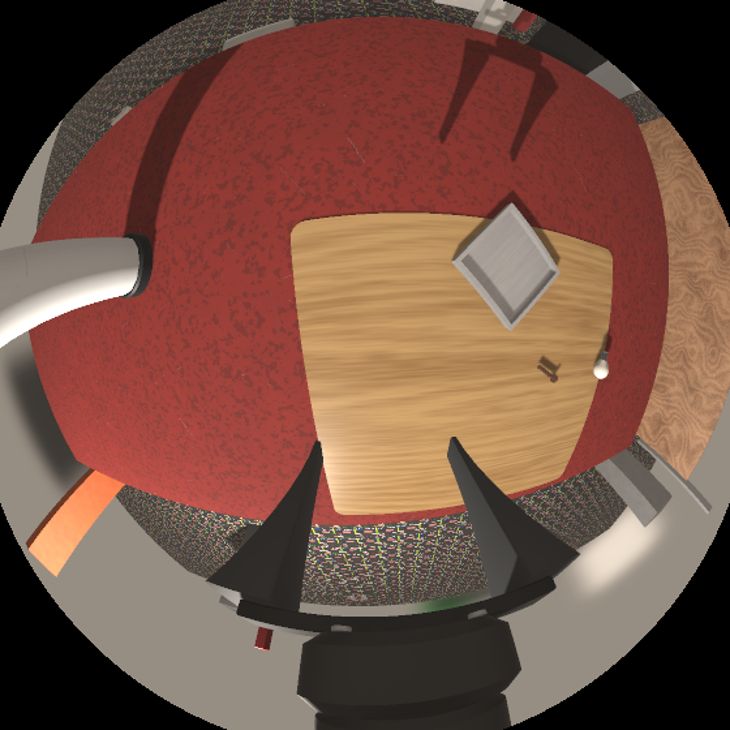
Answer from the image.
Question: Looking at this photo, is the bolt at <549, 374> or the tray at <507, 266> farther from where the picture was taken?
Answer: bolt

Question: Say the depth of the bulb at <601, 365>. [meters] Leave out the unit.
Answer: 0.23

Question: What's the camera depth reading for the point at <423, 424>? [meters] Leave out the unit.
Answer: 0.28

Question: Next: the point at <439, 382> or the point at <296, 463>, which is closer to the camera?
Answer: point at <439, 382>

Question: The point at <277, 157> — depth? [meters] Leave out the unit.
Answer: 0.18

